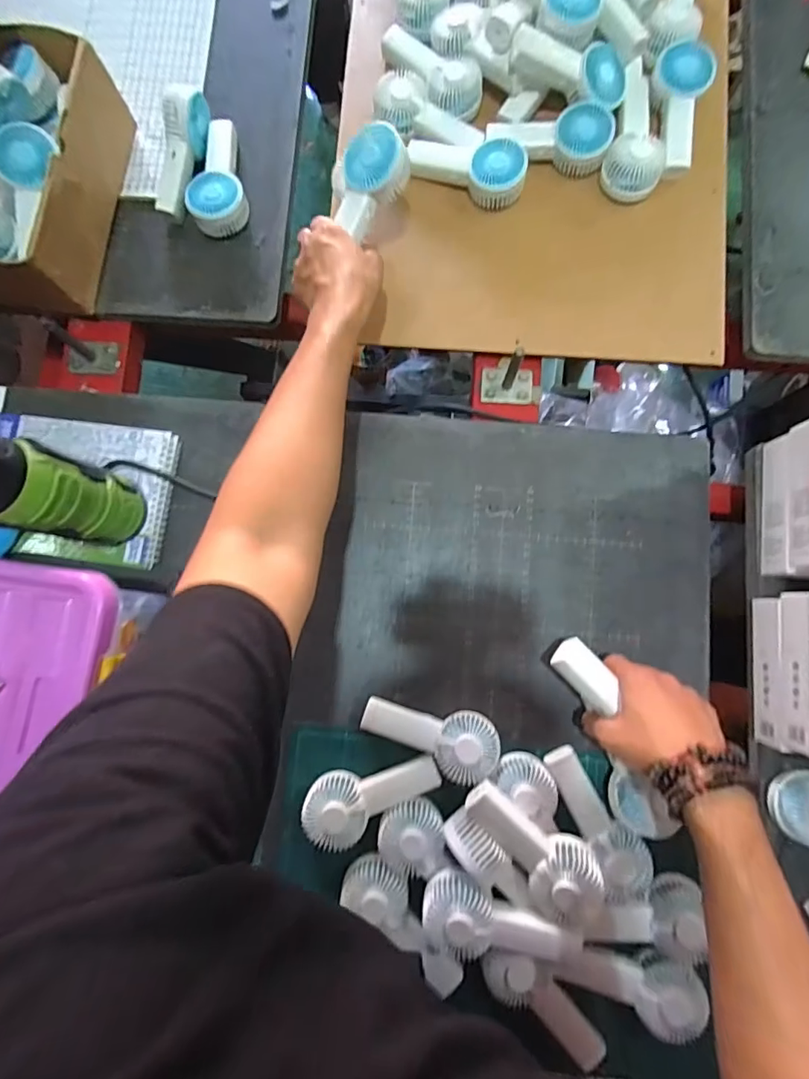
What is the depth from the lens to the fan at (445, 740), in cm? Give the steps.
Opposite edges: (371, 697), (495, 772)
True span across the view: about 14.6 cm
Apparent span = sqrt((495 - 371)^2 + (772 - 697)^2) = 145 px
Focal length: about 500 px
Depth = focal length * true span / apparent span = 500 * 14.6 / 145 = 50.3 cm
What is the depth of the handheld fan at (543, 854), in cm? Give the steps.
Opposite edges: (486, 780), (591, 921)
True span across the view: about 16.1 cm
Apparent span = sqrt((591 - 486)^2 + (921 - 780)^2) = 176 px
Depth = focal length * true span / apparent span = 500 * 16.1 / 176 = 45.7 cm
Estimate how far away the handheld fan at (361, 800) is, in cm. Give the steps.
Opposite edges: (307, 838), (427, 755)
True span across the view: about 14.4 cm
Apparent span = sqrt((427 - 307)^2 + (838 - 755)^2) = 146 px
Depth = focal length * true span / apparent span = 500 * 14.4 / 146 = 49.3 cm
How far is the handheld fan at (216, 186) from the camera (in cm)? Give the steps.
Opposite edges: (213, 119), (233, 237)
True span across the view: about 14.0 cm
Apparent span = sqrt((233 - 213)^2 + (237 - 119)^2) = 120 px
Depth = focal length * true span / apparent span = 500 * 14.0 / 120 = 58.3 cm
